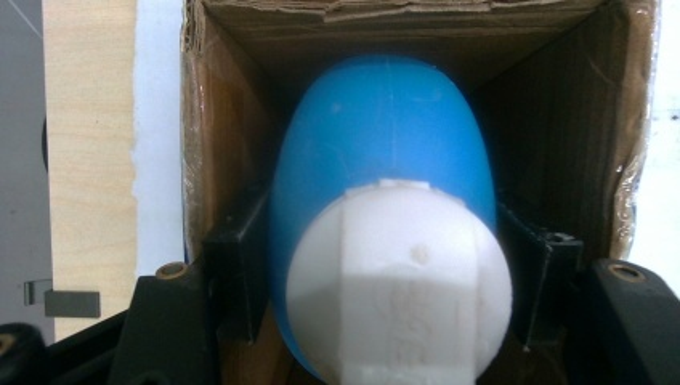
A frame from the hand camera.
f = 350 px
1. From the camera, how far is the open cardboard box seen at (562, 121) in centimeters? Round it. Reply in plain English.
From where the picture was taken, the open cardboard box seen at (562, 121) is about 10 cm away.
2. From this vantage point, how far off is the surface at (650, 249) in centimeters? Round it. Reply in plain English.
The surface at (650, 249) sits 23 cm from the camera.
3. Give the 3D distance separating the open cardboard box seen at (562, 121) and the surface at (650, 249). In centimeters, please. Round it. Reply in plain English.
From the open cardboard box seen at (562, 121) to the surface at (650, 249) it is 21 cm.
